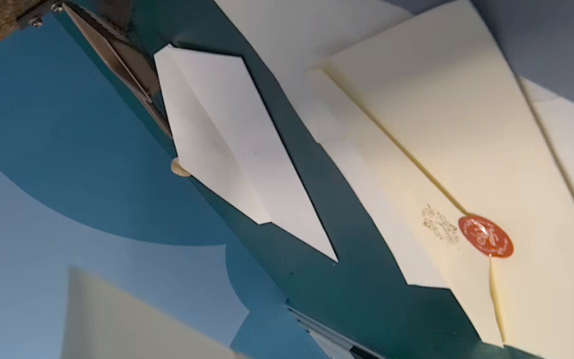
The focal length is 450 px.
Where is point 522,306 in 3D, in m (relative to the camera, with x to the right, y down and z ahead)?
(0.134, 0.069, 0.258)

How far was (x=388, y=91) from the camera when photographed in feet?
0.729

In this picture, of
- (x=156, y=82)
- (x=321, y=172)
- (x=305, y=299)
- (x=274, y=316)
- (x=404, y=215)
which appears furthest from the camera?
(x=274, y=316)

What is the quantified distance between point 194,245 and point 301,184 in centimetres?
43.5

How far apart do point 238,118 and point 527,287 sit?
0.243 m

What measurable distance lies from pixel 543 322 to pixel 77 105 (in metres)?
0.662

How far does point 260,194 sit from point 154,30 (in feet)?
0.577

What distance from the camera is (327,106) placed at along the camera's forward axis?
0.269m

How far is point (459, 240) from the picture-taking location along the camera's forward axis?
0.262 meters

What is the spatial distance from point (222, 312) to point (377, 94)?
639 mm

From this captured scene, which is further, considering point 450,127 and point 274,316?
point 274,316

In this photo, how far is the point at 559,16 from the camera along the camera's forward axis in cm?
14.7

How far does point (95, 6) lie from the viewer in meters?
0.453

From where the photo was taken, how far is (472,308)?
0.300 meters

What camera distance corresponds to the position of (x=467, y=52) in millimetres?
177

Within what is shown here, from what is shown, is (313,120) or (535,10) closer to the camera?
(535,10)

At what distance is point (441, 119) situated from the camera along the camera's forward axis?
0.686 feet

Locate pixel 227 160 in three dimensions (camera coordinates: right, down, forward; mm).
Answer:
(-63, -17, 459)

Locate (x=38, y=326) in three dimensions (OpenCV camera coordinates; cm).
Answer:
(-39.3, 21.5, 66.2)

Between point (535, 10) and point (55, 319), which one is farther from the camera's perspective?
point (55, 319)

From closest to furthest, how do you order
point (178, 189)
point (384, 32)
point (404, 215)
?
point (384, 32) → point (404, 215) → point (178, 189)

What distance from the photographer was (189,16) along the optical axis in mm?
327

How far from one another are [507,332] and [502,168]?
0.457 feet
